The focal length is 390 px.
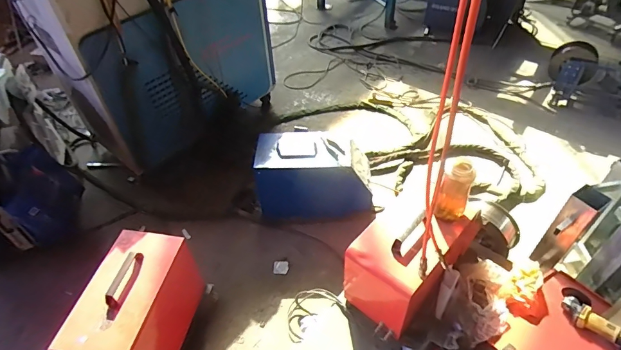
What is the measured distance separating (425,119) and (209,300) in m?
1.505

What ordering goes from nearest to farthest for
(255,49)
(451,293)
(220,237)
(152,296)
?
(152,296) → (451,293) → (220,237) → (255,49)

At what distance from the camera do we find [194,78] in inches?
71.97

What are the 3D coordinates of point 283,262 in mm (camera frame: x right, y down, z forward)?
(-120, 394, 1741)

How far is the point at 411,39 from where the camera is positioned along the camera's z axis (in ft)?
9.019

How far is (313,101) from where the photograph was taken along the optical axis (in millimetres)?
2411

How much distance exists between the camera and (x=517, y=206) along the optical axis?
1.861 m

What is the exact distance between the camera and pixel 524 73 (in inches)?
100.44

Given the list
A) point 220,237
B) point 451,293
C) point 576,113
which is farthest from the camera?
point 576,113

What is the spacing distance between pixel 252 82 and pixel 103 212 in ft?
3.380

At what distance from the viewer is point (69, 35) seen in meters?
1.375

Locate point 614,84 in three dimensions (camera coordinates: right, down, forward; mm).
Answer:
(1644, -489, 2106)

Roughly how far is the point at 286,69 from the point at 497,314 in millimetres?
1873

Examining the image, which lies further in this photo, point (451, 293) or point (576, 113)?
point (576, 113)

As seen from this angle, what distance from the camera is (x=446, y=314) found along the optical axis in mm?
1343

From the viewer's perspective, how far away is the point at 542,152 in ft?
6.780

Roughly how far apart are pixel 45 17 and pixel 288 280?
4.704ft

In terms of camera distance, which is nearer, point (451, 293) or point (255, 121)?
point (451, 293)

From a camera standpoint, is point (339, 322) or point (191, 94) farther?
point (191, 94)

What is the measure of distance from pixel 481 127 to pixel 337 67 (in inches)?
39.04

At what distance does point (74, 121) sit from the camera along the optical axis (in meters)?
2.395

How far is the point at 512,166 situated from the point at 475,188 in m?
0.240

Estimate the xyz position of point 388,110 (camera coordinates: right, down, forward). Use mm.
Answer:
(464, -380, 2310)
